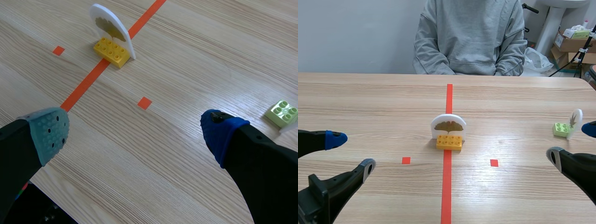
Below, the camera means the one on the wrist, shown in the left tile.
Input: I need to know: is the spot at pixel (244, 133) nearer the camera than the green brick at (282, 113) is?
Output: Yes
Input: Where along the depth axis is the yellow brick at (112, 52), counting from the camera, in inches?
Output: 14 inches
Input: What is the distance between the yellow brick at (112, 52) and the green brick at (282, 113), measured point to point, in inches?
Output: 12 inches
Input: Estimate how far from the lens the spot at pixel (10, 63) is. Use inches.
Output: 15 inches
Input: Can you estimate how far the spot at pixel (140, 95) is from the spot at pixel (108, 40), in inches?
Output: 5 inches
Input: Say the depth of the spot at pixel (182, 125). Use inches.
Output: 12 inches
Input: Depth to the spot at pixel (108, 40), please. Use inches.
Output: 14 inches
